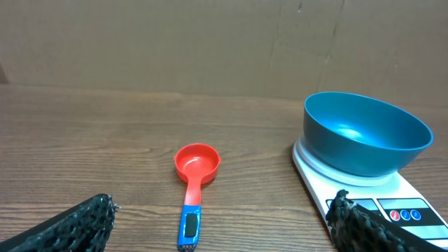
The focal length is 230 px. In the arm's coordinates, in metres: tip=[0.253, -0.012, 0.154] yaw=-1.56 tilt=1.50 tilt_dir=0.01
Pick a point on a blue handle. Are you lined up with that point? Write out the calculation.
Blue handle: pixel (190, 219)
Where the gripper would land if lowered straight down: below the image
Gap right in the image ≈ -0.025 m
Gap up in the image ≈ 0.106 m
Image right, in the arm's axes = (cos(yaw), sin(yaw)) = (cos(-1.56), sin(-1.56)) = (0.011, -1.000)
Image up, in the arm's axes = (-sin(yaw), cos(yaw)) = (1.000, 0.011)
Move = gap right · image right + gap up · image up = -0.025 · (0.011, -1.000) + 0.106 · (1.000, 0.011) = (0.106, 0.026) m
Goal = tip + move = (0.253, -0.012) + (0.106, 0.026) = (0.359, 0.014) m
Length of the move = √(0.106² + 0.026²) = 0.109 m
Lined up (within 0.02 m)? 0.109 ≥ 0.02, so no
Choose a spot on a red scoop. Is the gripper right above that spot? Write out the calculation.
Red scoop: pixel (197, 158)
Where the gripper would land if lowered straight down: below the image
Gap right in the image ≈ -0.031 m
Gap up in the image ≈ 0.219 m
Image right, in the arm's axes = (cos(yaw), sin(yaw)) = (cos(-1.56), sin(-1.56)) = (0.011, -1.000)
Image up, in the arm's axes = (-sin(yaw), cos(yaw)) = (1.000, 0.011)
Move = gap right · image right + gap up · image up = -0.031 · (0.011, -1.000) + 0.219 · (1.000, 0.011) = (0.219, 0.033) m
Goal = tip + move = (0.253, -0.012) + (0.219, 0.033) = (0.472, 0.021) m
Length of the move = √(0.219² + 0.033²) = 0.221 m
Lined up (within 0.02 m)? 0.221 ≥ 0.02, so no
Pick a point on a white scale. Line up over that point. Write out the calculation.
White scale: pixel (385, 193)
Where the gripper would land if lowered straight down: below the image
Gap right in the image ≈ 0.234 m
Gap up in the image ≈ 0.156 m
Image right, in the arm's axes = (cos(yaw), sin(yaw)) = (cos(-1.56), sin(-1.56)) = (0.011, -1.000)
Image up, in the arm's axes = (-sin(yaw), cos(yaw)) = (1.000, 0.011)
Move = gap right · image right + gap up · image up = 0.234 · (0.011, -1.000) + 0.156 · (1.000, 0.011) = (0.159, -0.232) m
Goal = tip + move = (0.253, -0.012) + (0.159, -0.232) = (0.412, -0.244) m
Length of the move = √(0.159² + (-0.232)²) = 0.281 m
Already lined up (within 0.02 m)? 0.281 ≥ 0.02, so no
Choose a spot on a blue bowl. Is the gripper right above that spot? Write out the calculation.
Blue bowl: pixel (366, 136)
Where the gripper would land if lowered straight down: below the image
Gap right in the image ≈ 0.254 m
Gap up in the image ≈ 0.263 m
Image right, in the arm's axes = (cos(yaw), sin(yaw)) = (cos(-1.56), sin(-1.56)) = (0.011, -1.000)
Image up, in the arm's axes = (-sin(yaw), cos(yaw)) = (1.000, 0.011)
Move = gap right · image right + gap up · image up = 0.254 · (0.011, -1.000) + 0.263 · (1.000, 0.011) = (0.266, -0.251) m
Goal = tip + move = (0.253, -0.012) + (0.266, -0.251) = (0.519, -0.263) m
Length of the move = √(0.266² + (-0.251)²) = 0.366 m
Lined up (within 0.02 m)? 0.366 ≥ 0.02, so no
